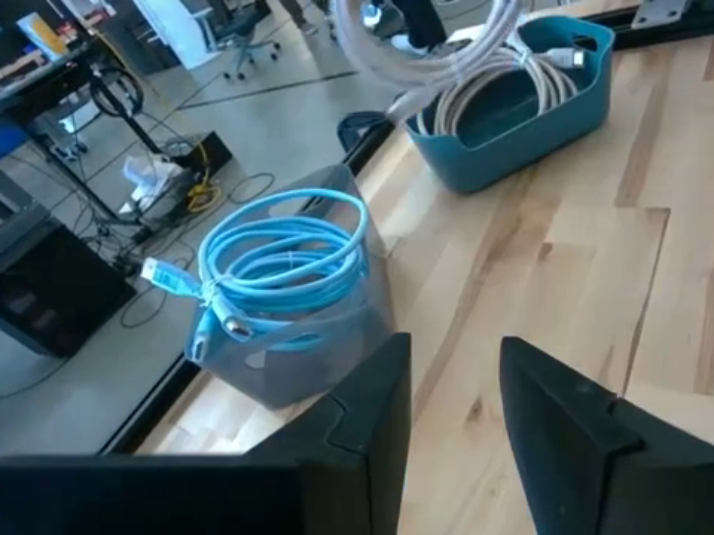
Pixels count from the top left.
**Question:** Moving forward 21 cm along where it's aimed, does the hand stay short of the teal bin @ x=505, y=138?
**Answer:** yep

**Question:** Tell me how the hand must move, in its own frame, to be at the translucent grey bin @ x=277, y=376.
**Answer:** left 10.8 cm; down 13.4 cm; forward 20.3 cm

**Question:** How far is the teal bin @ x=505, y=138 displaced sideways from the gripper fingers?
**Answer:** right 7.3 cm

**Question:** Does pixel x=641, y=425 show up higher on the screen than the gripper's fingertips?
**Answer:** nope

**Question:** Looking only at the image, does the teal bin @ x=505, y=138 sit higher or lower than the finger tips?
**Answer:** higher

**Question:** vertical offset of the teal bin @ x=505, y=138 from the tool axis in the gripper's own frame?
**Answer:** up 2.0 cm

